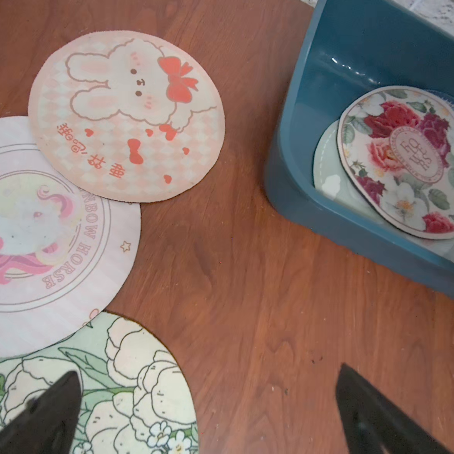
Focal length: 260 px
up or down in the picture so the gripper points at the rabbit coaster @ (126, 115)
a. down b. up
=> b
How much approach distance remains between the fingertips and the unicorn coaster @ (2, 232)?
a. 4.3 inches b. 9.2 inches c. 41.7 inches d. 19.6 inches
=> a
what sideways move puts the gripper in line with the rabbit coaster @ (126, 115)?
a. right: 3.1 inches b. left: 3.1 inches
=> b
